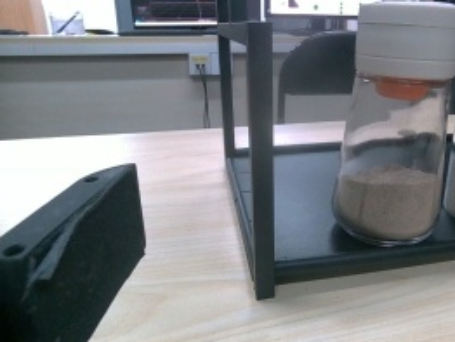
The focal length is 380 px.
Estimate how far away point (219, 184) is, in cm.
38.1
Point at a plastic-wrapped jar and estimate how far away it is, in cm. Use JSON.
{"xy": [410, 32], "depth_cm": 19.3}
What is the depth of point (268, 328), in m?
0.193
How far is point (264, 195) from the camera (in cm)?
19.7
